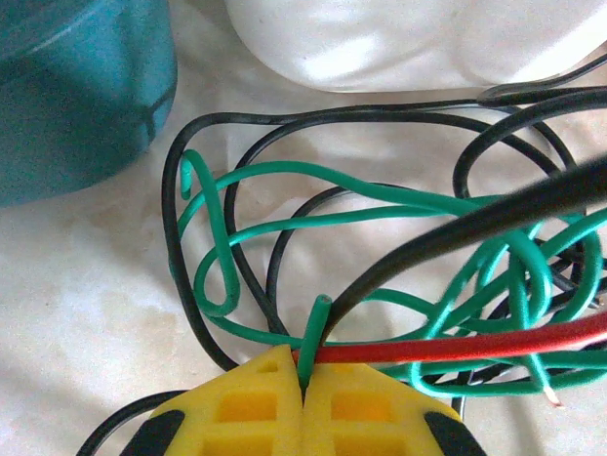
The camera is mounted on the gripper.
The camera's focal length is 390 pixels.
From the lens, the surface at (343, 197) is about 128 millimeters away.
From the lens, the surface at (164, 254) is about 116 millimeters away.
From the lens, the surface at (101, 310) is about 109 millimeters away.
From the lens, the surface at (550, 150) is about 142 millimeters away.
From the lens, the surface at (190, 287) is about 109 millimeters away.
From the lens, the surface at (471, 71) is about 127 millimeters away.
